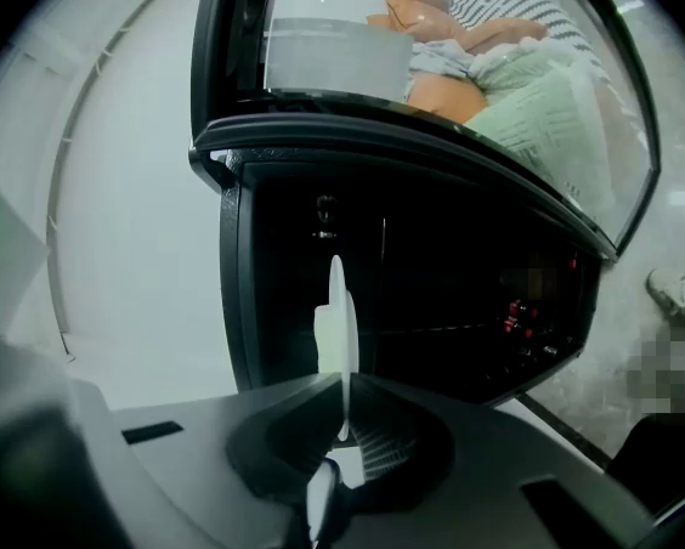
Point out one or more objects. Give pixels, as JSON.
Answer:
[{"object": "plate", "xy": [337, 323]}]

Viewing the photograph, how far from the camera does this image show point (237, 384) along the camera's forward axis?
16.9 cm

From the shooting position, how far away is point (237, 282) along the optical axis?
0.160 meters

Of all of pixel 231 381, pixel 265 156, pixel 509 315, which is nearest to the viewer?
pixel 265 156

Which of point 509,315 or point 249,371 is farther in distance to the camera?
point 509,315

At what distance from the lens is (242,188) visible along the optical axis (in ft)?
0.492

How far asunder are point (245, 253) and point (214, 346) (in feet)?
2.241

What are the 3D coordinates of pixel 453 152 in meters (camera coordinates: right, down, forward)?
(0.082, -0.094, 0.112)

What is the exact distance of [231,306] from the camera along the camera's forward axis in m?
0.161

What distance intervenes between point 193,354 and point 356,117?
90.0 cm

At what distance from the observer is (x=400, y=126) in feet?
0.329

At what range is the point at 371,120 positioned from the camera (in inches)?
3.87

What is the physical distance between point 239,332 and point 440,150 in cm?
23.4

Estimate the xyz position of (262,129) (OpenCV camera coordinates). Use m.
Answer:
(-0.051, -0.092, 0.095)

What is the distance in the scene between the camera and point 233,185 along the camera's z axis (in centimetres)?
14.8

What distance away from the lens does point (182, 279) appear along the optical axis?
0.575 metres

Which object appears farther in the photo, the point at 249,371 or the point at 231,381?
the point at 231,381

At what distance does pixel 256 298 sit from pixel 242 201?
9.1cm
